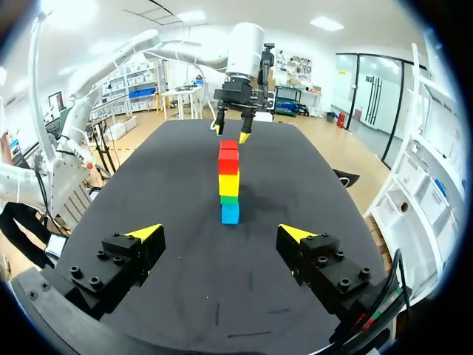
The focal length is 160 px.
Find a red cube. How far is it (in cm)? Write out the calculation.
Position in the image: (227, 155)
Edges: (228, 149), (228, 174)
Size in the image = 174 − 149 = 25 px
True size ≈ 4.0 cm
Distance from the camera = focal length × true size / size in the image = 160 × 4.0 / 25 = 25.6 cm
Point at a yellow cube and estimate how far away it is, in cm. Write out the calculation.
Position in the image: (229, 183)
Edges: (219, 183), (239, 183)
Size in the image = 239 − 219 = 20 px
True size ≈ 3.1 cm
Distance from the camera = focal length × true size / size in the image = 160 × 3.1 / 20 = 24.8 cm
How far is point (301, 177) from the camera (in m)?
0.387
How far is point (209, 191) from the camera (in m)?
0.346
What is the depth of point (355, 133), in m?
3.013
